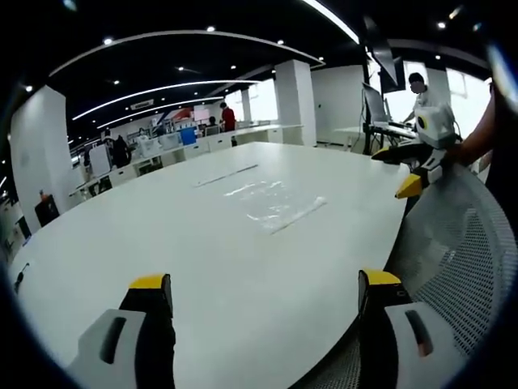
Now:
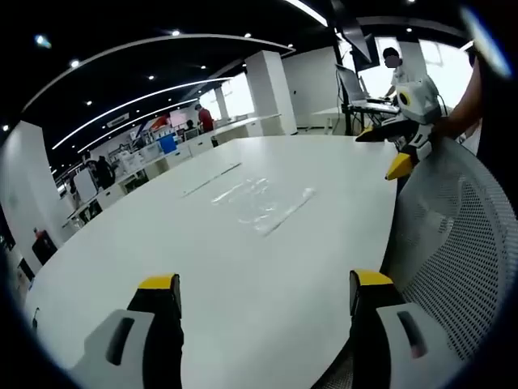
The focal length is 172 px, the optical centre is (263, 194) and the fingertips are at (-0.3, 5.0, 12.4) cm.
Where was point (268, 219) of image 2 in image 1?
[278, 219]
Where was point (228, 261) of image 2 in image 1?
[231, 254]
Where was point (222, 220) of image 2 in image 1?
[231, 214]
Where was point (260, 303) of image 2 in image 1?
[256, 298]
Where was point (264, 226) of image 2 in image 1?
[272, 225]
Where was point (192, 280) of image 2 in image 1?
[190, 270]
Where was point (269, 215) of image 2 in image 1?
[278, 216]
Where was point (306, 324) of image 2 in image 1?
[300, 324]
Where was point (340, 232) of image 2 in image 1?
[344, 242]
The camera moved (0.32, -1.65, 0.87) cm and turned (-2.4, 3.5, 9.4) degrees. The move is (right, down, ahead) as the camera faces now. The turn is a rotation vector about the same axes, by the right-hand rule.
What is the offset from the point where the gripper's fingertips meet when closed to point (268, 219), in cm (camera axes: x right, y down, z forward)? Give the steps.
Match in image 1: (278, 219)
Lens distortion: small
Without the rotation = (278, 219) rotated by (2.4, -3.5, -9.4) degrees = (271, 210)
Disparity in y = 210 − 219 = -9 px, too small to triangulate
Depth by eye ≈ 34.1 cm
Right of the camera = (x − centre x) × depth ÷ focal length = (268 − 263) × 34.1 ÷ 172 = 1.0 cm
Down from the camera = (y − centre y) × depth ÷ focal length = (219 − 194) × 34.1 ÷ 172 = 5.0 cm
Offset = (right, down, depth) − fingertips = (1.0, 5.0, 34.1) − (-0.3, 5.0, 12.4) = (1.3, 0.0, 21.7) cm
Would the fingertips close on that exact spot? no
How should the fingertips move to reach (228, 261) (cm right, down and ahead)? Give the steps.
Match in image 1: (231, 254)
Lens distortion: too large to triangulate
Depth by eye ≈ 26.5 cm
Right of the camera ≈ -5.7 cm
Down from the camera ≈ 11.1 cm
Offset = (right, down, depth) − fingertips = (-5.7, 11.1, 26.5) − (-0.3, 5.0, 12.4) = (-5.4, 6.1, 14.1) cm
Would the fingertips close on that exact spot? no
